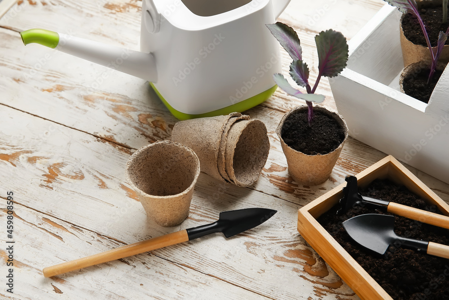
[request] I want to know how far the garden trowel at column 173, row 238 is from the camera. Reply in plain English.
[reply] 23 inches, roughly.
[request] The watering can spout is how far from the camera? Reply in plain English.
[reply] The camera is 24 inches from the watering can spout.
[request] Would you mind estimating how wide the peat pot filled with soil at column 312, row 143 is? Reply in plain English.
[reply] My estimate is 3 inches.
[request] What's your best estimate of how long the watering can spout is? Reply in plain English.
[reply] I'd guess 5 inches.
